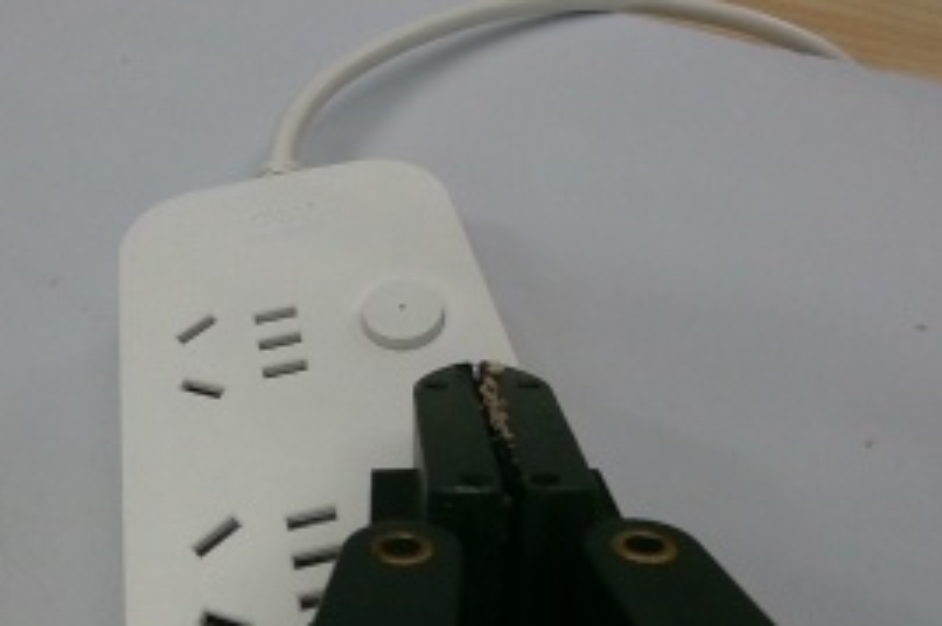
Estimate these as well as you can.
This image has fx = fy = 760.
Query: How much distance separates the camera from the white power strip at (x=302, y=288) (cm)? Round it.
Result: 14 centimeters
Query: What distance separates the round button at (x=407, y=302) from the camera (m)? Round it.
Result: 0.14 meters
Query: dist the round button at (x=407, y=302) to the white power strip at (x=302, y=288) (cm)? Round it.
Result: 2 centimeters
